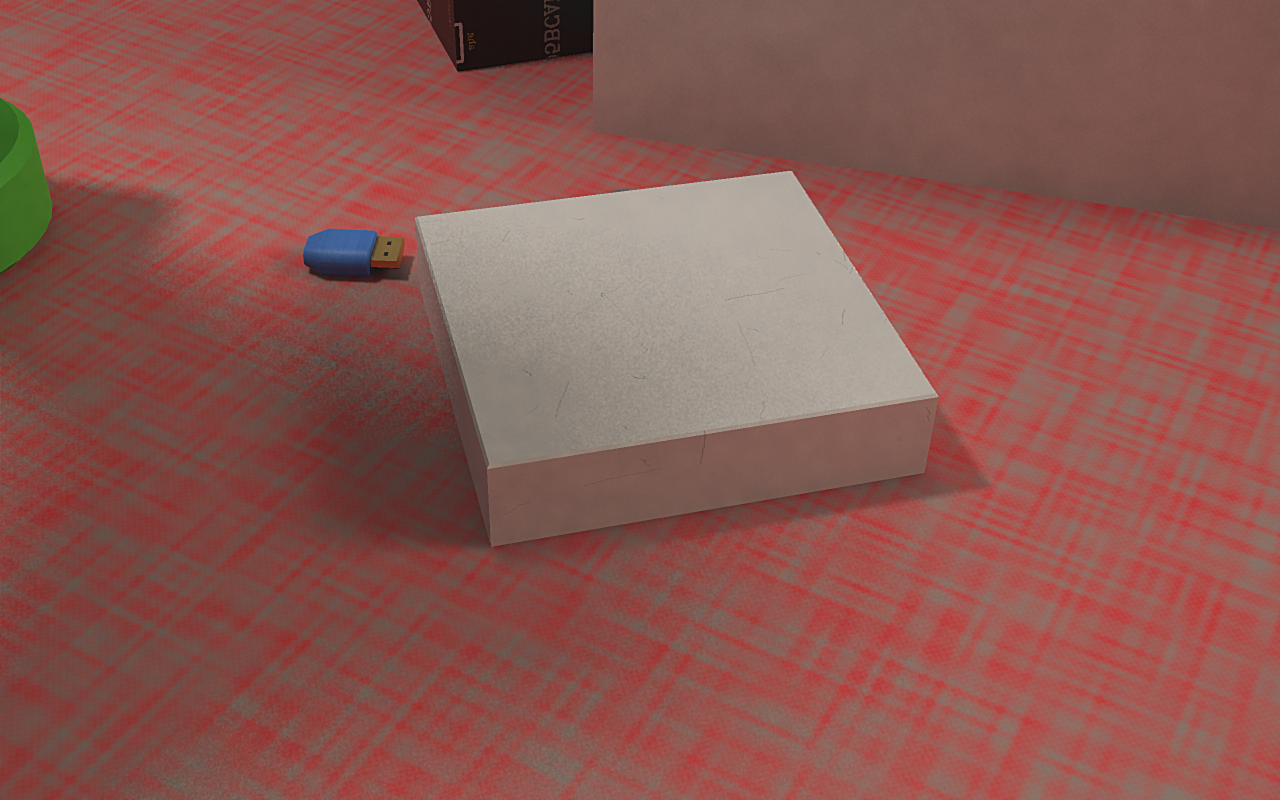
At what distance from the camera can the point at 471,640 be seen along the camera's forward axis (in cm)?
39.2

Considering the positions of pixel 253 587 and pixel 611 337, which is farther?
pixel 611 337

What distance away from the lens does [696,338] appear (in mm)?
442

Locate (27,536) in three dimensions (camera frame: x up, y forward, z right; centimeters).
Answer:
(-3.6, 41.6, -16.3)

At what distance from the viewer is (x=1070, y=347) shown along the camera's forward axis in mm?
491

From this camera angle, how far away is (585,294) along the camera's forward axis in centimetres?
45.7

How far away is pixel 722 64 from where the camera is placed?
0.558 m

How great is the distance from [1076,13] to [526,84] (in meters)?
0.213

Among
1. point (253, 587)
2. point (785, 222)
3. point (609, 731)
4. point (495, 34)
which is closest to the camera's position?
point (609, 731)

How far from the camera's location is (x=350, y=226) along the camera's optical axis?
534 millimetres

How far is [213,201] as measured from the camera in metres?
0.544

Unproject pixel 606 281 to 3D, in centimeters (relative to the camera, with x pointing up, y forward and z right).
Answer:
(3.5, 46.2, -1.0)

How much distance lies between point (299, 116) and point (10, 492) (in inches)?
8.42

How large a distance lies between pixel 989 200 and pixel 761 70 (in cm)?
9.3

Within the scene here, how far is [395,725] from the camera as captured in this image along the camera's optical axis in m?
0.371

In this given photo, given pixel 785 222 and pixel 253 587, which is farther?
pixel 785 222

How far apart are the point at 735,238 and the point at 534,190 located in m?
0.102
